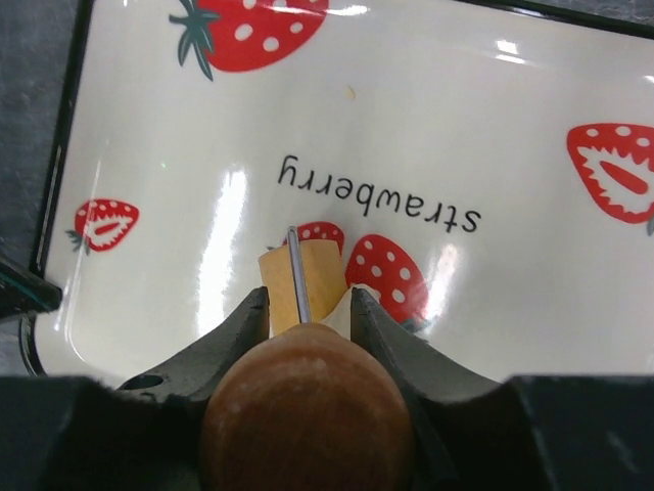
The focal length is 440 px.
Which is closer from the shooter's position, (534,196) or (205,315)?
(534,196)

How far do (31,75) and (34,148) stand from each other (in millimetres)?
43

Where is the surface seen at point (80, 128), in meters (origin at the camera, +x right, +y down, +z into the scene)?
(-0.141, -0.067, 0.247)

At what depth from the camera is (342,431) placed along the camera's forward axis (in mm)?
65

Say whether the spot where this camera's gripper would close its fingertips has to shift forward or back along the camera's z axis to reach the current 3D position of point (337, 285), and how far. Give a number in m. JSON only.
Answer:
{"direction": "forward", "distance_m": 0.055}

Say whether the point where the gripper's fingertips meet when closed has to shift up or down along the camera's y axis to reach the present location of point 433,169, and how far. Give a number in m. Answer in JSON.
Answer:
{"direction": "up", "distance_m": 0.057}

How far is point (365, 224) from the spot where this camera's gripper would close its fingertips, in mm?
93

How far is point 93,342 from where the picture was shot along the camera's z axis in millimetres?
257

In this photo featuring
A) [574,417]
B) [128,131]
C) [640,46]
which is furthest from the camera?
[128,131]

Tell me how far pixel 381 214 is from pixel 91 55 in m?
0.184

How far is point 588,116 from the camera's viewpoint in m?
0.218

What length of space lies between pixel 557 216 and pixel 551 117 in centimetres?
4.9

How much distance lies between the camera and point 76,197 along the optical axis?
25.0 centimetres

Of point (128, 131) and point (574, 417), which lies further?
point (128, 131)

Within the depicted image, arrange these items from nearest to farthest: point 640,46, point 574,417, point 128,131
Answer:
point 574,417, point 640,46, point 128,131

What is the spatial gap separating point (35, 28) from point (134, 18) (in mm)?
64

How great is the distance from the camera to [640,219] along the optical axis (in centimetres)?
21.9

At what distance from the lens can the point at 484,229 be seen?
22.8 centimetres

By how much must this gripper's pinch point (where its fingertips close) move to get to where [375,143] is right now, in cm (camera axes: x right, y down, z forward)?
(3.0, -7.1, 8.1)

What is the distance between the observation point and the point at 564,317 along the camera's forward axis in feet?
0.744

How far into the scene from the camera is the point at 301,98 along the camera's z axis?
233 millimetres

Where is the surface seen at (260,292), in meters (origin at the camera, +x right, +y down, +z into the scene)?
(-0.021, 0.015, 0.139)

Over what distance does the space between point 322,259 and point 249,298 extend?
0.244 ft

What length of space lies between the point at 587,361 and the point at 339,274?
0.446 feet

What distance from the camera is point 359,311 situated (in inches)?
4.69

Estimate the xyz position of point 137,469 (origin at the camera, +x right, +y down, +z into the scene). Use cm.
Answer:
(-1.9, 2.2, 4.2)
